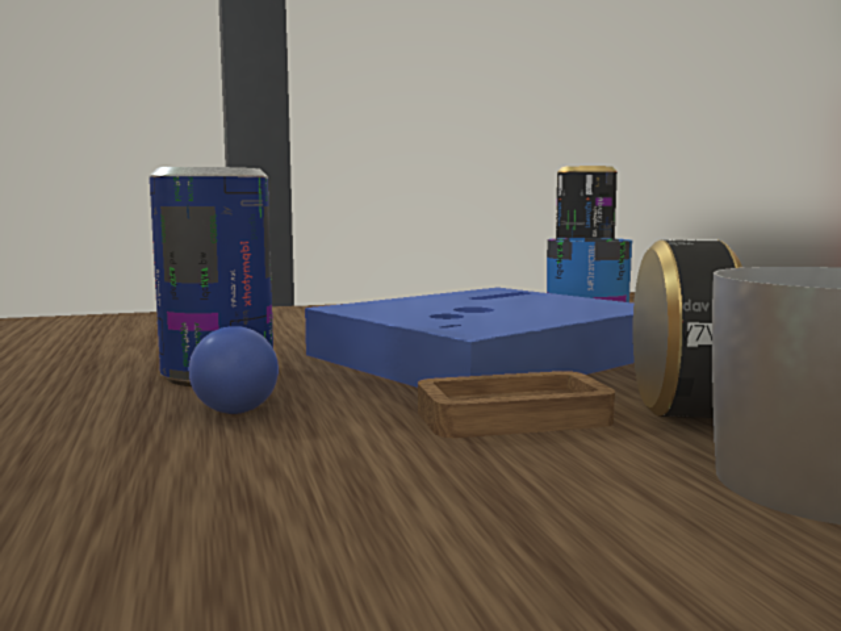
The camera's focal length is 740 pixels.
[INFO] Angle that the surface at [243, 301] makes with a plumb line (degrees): 0
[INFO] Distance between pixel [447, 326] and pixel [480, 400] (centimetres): 10
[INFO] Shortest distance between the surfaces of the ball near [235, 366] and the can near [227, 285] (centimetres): 3
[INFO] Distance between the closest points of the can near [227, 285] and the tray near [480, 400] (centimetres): 11
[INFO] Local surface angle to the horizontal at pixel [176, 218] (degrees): 90
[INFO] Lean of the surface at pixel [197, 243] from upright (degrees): 0
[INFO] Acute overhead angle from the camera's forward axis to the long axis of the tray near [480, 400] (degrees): 77
